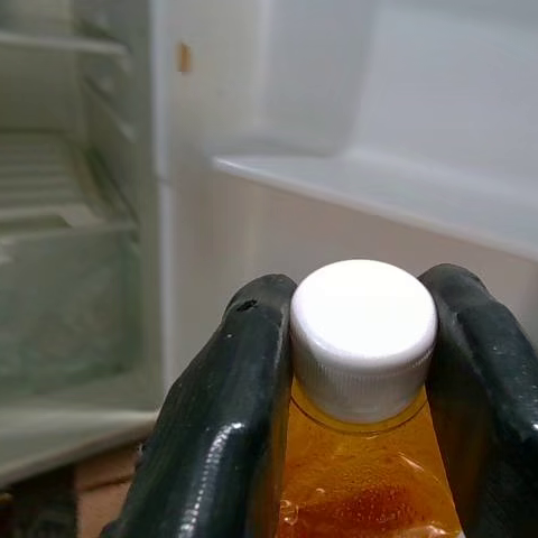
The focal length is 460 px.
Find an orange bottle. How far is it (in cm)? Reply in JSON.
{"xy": [363, 476], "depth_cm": 9.2}
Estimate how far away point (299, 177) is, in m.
0.262
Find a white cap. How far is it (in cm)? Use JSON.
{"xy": [363, 316], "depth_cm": 7.9}
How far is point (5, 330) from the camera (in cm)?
48.4
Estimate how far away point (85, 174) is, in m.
0.498
